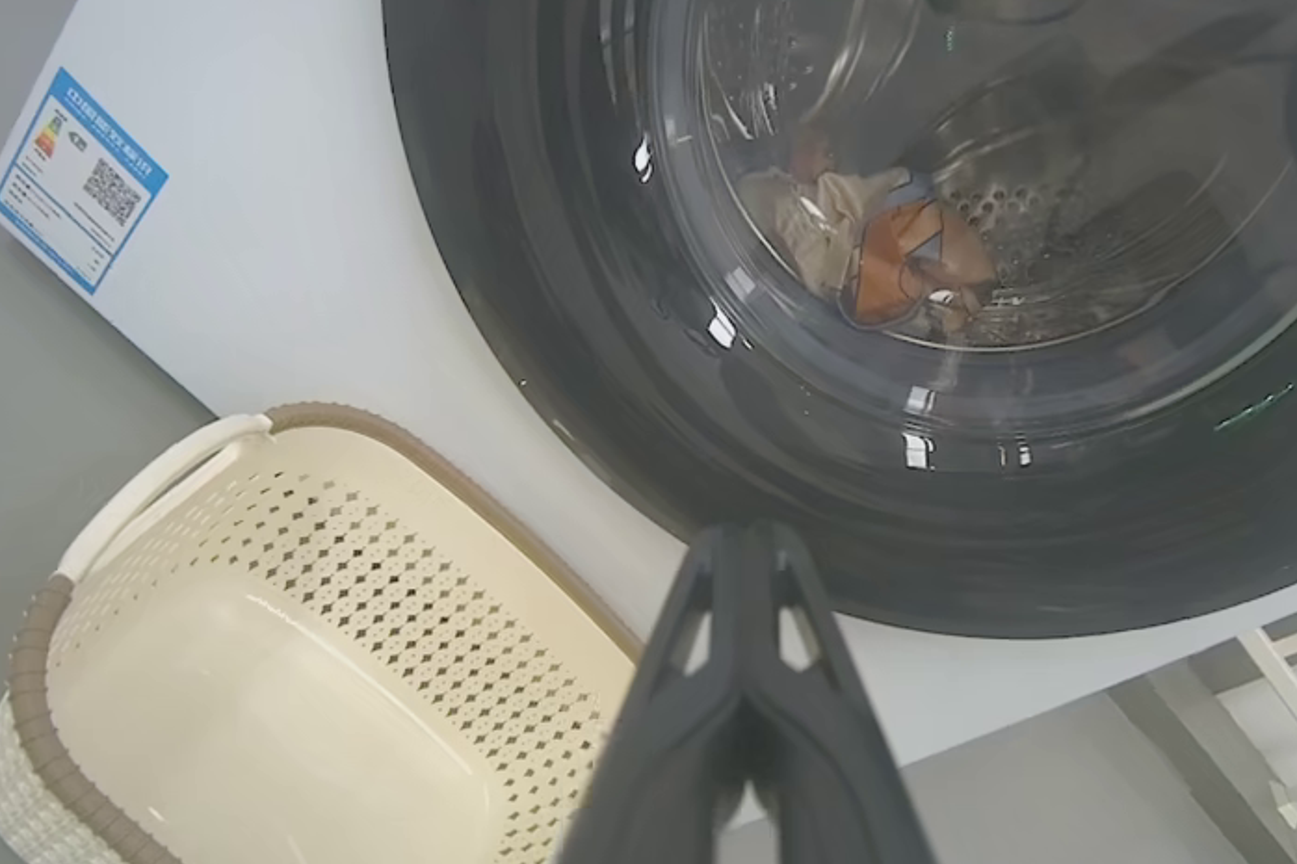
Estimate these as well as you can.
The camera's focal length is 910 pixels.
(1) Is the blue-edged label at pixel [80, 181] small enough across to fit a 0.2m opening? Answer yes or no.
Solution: Yes
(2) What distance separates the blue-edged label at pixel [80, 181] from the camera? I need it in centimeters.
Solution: 43.9
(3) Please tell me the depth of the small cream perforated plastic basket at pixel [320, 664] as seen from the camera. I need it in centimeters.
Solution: 51.3
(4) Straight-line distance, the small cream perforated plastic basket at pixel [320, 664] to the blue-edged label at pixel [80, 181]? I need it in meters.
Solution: 0.282
